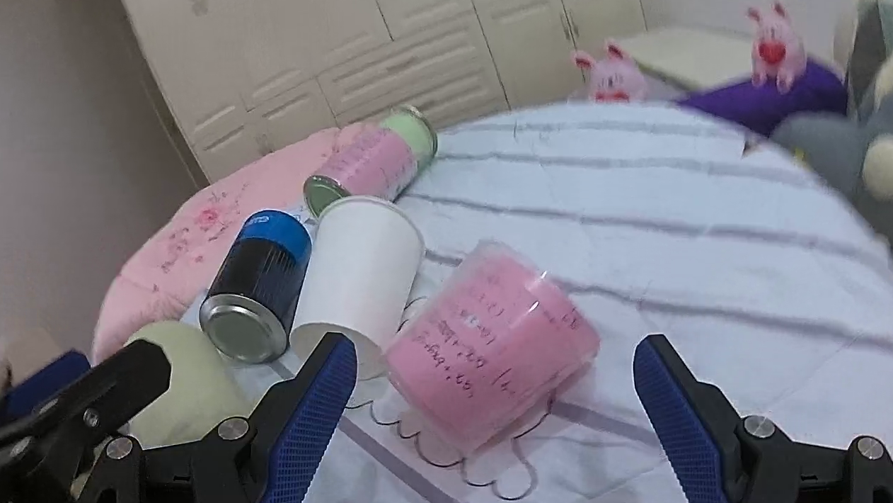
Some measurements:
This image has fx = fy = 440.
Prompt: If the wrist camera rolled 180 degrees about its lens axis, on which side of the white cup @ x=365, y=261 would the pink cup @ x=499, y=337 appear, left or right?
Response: Left.

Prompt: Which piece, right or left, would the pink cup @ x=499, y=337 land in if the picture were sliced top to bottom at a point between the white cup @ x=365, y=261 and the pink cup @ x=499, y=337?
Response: Right.

